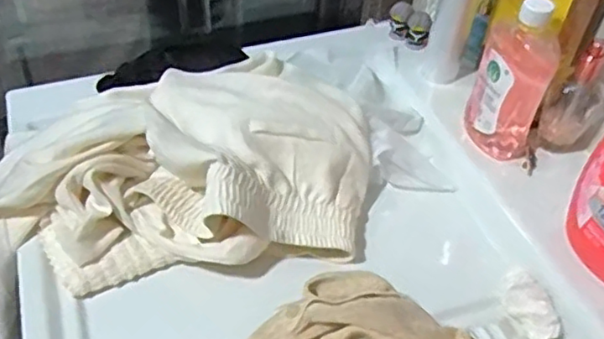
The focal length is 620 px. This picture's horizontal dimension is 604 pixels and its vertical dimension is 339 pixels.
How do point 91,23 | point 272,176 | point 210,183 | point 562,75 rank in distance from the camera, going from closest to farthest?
point 210,183 < point 272,176 < point 562,75 < point 91,23

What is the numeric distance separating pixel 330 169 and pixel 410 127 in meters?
0.17

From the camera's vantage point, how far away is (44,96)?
0.77 metres

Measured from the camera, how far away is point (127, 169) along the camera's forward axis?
646mm

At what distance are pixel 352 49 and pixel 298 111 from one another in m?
0.20

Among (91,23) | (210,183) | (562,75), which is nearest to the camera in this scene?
(210,183)

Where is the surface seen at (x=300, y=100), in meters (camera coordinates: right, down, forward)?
(-0.002, -0.078, 0.698)

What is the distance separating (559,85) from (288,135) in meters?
0.31

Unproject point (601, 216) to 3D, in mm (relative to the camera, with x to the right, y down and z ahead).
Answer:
(279, 44, 598)

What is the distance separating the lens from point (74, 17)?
843 millimetres

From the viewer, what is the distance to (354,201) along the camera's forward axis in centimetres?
67.2

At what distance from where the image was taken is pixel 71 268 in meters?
0.58

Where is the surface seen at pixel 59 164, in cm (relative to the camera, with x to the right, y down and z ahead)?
(-23.9, -0.5, 59.2)

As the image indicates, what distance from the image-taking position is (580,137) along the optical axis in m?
0.73

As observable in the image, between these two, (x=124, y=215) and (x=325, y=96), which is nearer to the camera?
(x=124, y=215)

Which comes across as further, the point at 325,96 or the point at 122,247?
the point at 325,96

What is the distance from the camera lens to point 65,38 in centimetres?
85.5

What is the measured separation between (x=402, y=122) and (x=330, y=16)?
0.23m

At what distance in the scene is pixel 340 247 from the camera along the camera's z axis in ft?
2.09

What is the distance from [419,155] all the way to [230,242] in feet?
0.91

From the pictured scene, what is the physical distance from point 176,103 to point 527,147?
1.353 ft

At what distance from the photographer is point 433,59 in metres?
0.83
